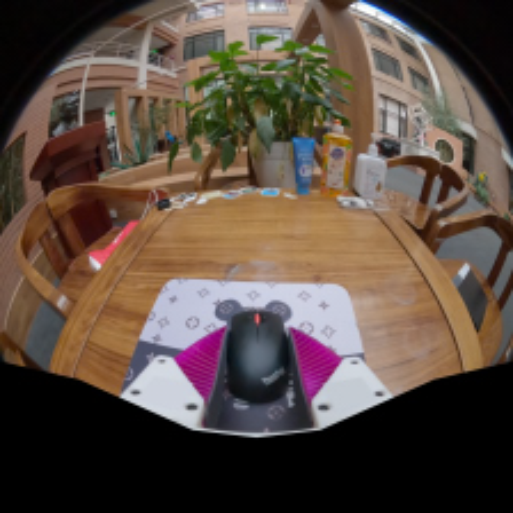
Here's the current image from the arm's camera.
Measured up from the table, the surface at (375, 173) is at 8.8 centimetres.
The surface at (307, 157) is 10.9 centimetres above the table.
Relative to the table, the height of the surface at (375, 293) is 0.0 centimetres.
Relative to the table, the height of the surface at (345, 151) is 13.9 centimetres.
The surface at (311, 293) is 0.0 centimetres above the table.
